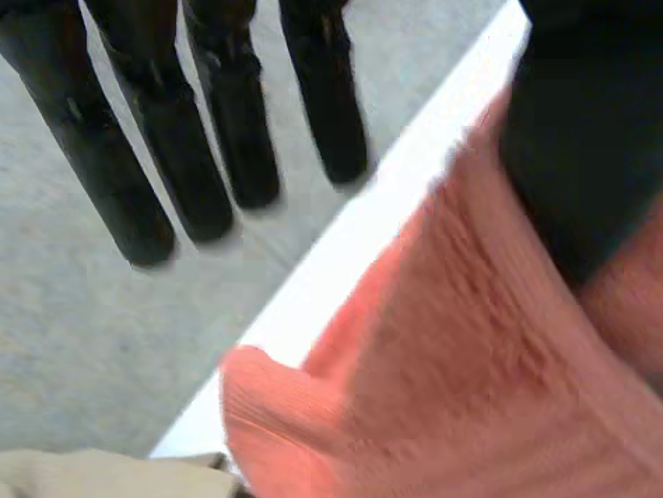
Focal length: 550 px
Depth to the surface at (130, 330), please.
612 millimeters
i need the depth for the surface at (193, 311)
642 millimeters
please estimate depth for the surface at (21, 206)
576 millimeters
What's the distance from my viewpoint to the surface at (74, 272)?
593 millimeters
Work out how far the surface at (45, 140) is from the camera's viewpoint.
589 millimeters
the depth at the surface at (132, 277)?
617 millimeters
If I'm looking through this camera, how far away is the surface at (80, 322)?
592 millimeters
